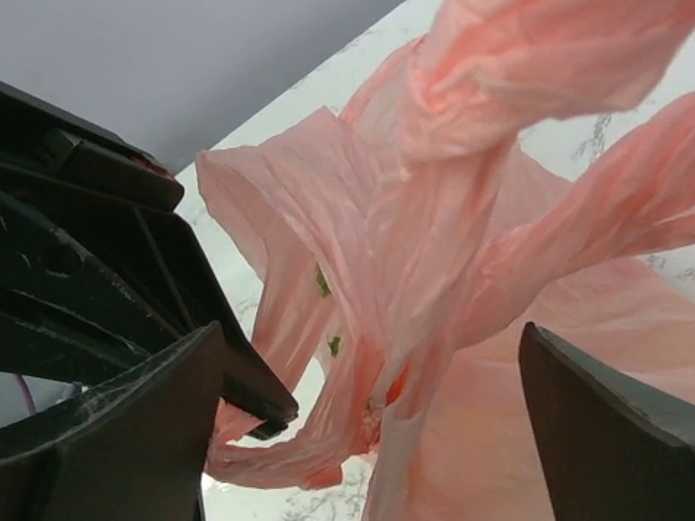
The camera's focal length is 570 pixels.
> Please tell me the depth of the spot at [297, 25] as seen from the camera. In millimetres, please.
730 mm.
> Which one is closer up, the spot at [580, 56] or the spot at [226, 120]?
The spot at [580, 56].
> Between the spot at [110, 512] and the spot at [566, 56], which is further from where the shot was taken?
The spot at [566, 56].
